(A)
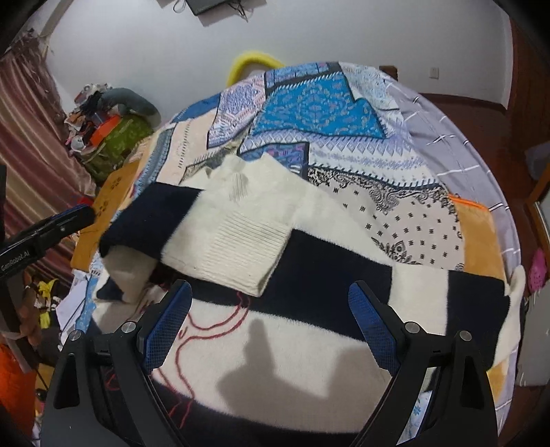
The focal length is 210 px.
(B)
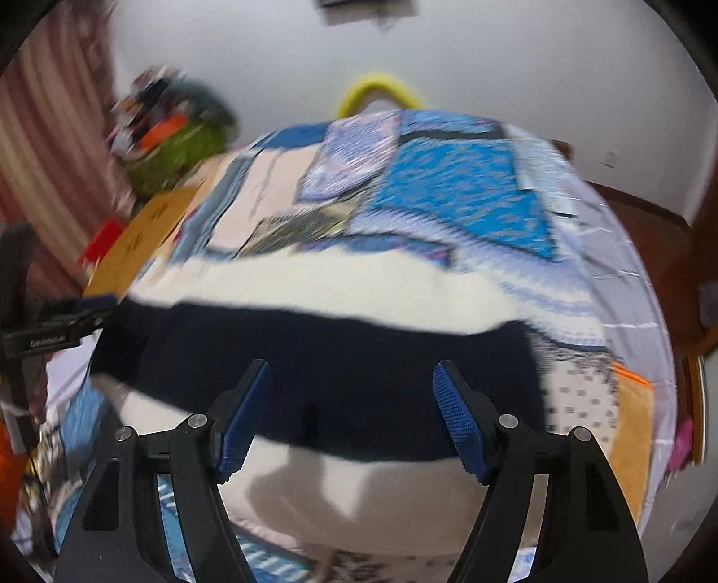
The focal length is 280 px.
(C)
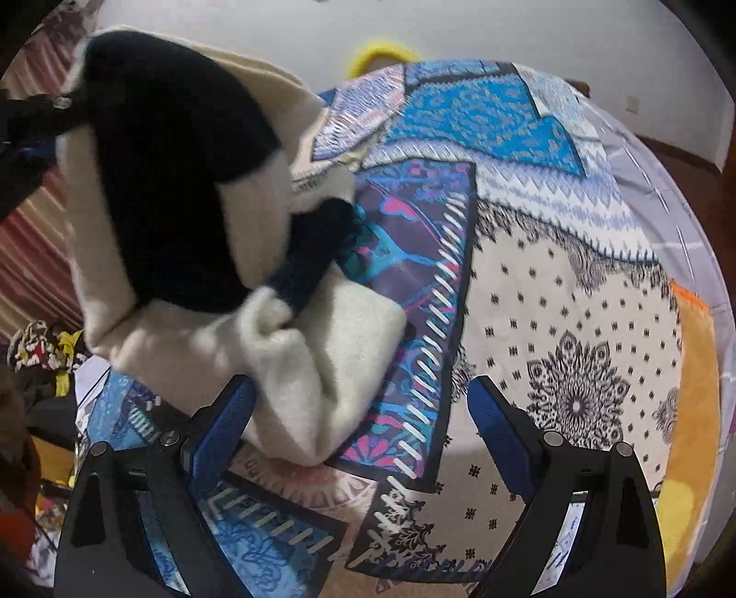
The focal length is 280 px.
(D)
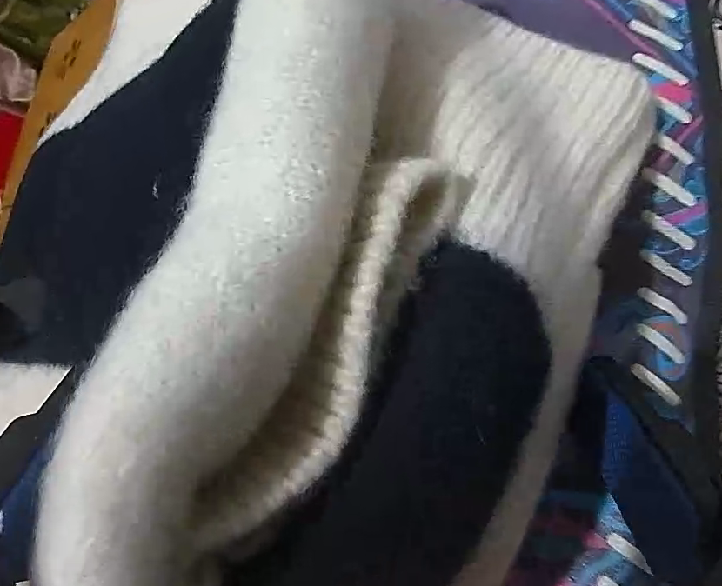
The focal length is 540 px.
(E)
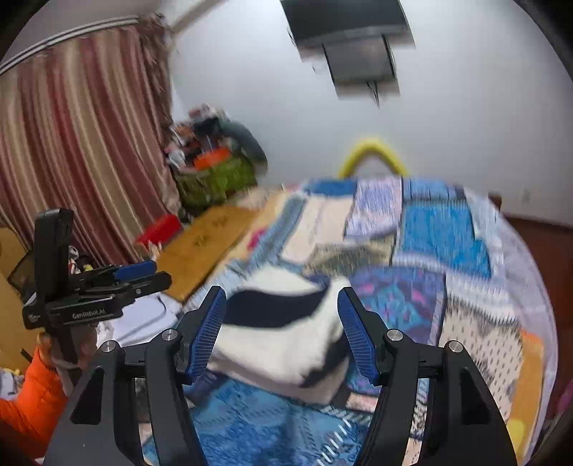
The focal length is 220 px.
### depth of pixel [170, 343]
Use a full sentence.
In this image, the depth of pixel [170, 343] is roughly 7.1 cm.

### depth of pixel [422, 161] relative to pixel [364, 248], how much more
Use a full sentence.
Measured from the camera, pixel [422, 161] sits behind pixel [364, 248] by 65.1 cm.

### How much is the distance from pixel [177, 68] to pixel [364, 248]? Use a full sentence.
A straight line from pixel [177, 68] to pixel [364, 248] would be 236.1 cm long.

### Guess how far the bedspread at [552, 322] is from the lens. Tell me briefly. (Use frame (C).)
The bedspread at [552, 322] is at a depth of 17.1 cm.

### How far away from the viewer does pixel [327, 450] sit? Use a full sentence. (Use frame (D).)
Seen from the camera, pixel [327, 450] lies at a depth of 7.3 cm.

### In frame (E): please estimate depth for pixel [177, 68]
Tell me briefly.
Measured from the camera, pixel [177, 68] is 156.1 cm away.

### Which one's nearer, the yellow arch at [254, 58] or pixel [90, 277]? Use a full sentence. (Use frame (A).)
Of the yellow arch at [254, 58] and pixel [90, 277], the lower depth value goes to pixel [90, 277].

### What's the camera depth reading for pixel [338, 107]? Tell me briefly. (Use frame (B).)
The image puts pixel [338, 107] at a depth of 119.1 cm.

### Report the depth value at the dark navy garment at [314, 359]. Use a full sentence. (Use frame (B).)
The distance between the lens and the dark navy garment at [314, 359] is 18.9 cm.

